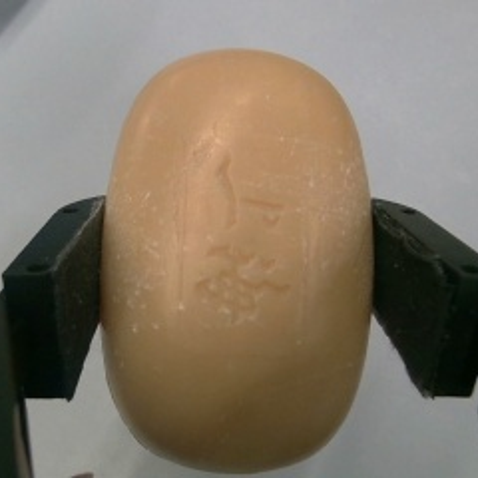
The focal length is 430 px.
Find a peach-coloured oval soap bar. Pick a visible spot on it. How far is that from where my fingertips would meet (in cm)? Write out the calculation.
Where the fingertips would meet: at (226, 220), depth ~ 10.8 cm
Peach-coloured oval soap bar: at (238, 239), depth ~ 7.8 cm
Ahead = object depth - fingertip depth = 7.8 - 10.8 = -3.0 cm
Right of the fingertips ~ 0.1 cm
Down from the fingertips ~ 0.5 cm
Straight-line distance = sqrt(ahead**2 + right**2 + down**2) = sqrt((-3.0)**2 + 0.1**2 + 0.5**2) = 3.0 cm
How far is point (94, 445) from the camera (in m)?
0.17
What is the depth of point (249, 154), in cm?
8.1
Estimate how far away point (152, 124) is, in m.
0.09
